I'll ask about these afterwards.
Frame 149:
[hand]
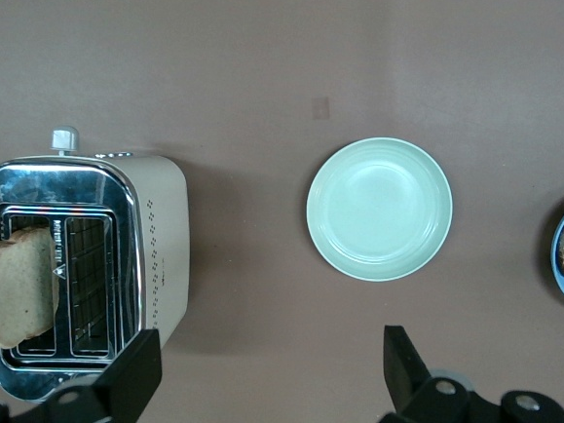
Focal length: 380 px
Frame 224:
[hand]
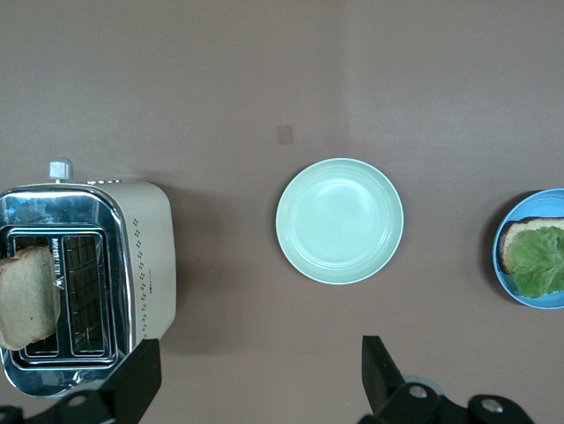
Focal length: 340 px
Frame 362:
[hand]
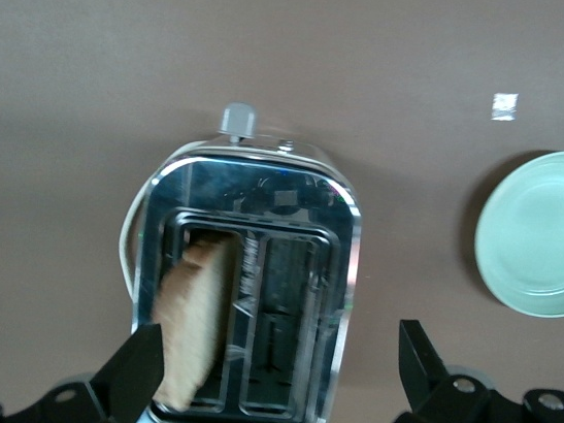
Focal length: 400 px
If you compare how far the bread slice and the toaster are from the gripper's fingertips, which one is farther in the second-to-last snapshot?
the bread slice
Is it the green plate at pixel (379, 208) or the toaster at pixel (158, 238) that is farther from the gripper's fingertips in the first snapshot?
the green plate
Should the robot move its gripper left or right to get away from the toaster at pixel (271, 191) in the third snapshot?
right
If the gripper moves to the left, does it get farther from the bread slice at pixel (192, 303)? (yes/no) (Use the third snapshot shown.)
no
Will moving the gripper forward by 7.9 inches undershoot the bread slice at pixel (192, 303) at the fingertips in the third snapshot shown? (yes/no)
no
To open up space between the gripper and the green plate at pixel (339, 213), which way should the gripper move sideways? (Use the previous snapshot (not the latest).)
left
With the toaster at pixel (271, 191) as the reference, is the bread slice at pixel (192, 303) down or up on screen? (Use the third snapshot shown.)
down
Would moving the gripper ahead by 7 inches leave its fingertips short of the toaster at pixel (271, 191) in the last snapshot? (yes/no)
no
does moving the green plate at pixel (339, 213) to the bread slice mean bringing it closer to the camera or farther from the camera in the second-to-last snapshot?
closer
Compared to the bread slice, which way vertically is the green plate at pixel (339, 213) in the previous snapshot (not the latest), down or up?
up
